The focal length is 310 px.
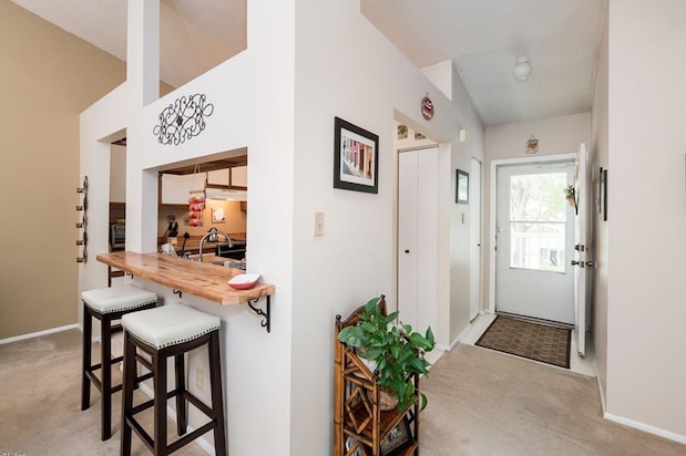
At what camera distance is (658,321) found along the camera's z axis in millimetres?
1863

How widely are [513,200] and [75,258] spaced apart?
18.1ft

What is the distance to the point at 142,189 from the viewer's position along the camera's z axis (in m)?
2.42

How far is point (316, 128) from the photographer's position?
147 centimetres

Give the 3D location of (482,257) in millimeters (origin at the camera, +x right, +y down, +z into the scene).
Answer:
(1930, 405, 4349)

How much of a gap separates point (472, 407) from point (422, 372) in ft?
3.60

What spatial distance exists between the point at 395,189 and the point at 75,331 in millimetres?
3919

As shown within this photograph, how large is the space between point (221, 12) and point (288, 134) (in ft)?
7.09

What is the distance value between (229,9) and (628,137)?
3.10 m

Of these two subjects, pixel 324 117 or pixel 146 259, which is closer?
pixel 324 117

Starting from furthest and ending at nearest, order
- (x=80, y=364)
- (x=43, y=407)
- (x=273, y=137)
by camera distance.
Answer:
(x=80, y=364), (x=43, y=407), (x=273, y=137)

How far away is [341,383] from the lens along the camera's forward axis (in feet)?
5.02

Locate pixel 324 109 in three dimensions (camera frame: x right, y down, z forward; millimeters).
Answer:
(-90, -573, 1512)

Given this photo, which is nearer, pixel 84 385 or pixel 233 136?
pixel 233 136

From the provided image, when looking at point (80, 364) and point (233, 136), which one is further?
point (80, 364)

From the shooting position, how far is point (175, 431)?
6.53 ft

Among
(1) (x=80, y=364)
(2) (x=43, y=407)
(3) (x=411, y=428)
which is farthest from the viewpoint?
(1) (x=80, y=364)

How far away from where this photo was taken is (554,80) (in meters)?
3.14

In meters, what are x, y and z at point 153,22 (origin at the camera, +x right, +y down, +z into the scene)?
(-1.52, -1.65, 2.52)

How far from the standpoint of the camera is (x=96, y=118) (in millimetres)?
3186

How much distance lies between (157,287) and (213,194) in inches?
65.2

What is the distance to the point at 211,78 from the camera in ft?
5.90

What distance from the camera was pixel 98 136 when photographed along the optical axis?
318cm
